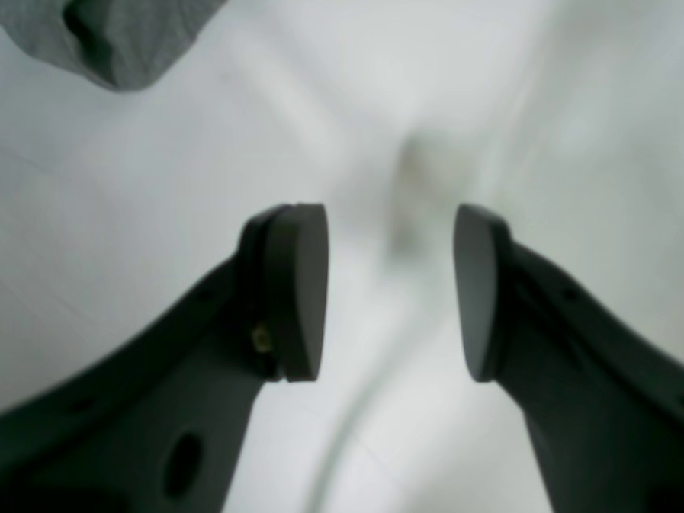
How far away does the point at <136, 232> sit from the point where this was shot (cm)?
23.2 centimeters
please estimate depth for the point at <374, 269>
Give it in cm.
22.0 centimeters
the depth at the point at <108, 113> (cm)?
24.0 centimeters
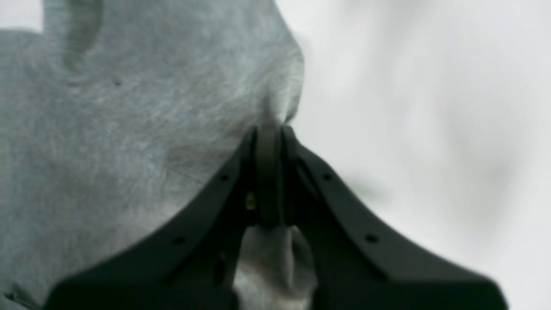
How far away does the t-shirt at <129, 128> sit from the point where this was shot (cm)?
13.0 centimeters
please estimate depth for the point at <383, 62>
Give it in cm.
13.2 centimeters
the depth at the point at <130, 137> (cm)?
13.0 centimeters
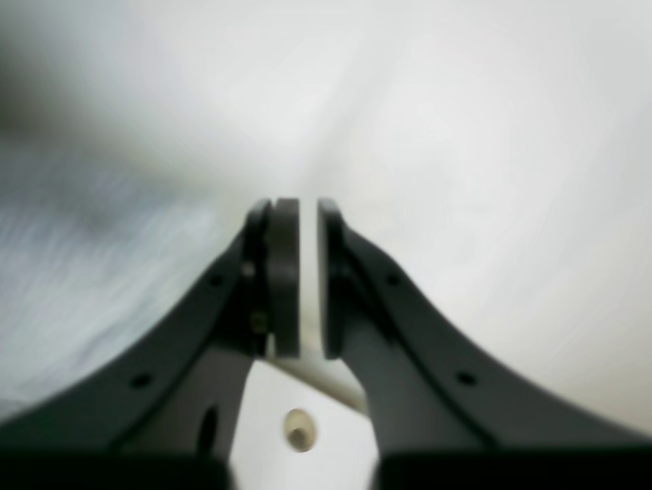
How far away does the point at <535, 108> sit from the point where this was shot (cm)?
47.2 centimeters
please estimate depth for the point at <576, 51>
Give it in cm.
45.6 centimeters
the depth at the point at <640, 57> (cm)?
45.9 centimeters
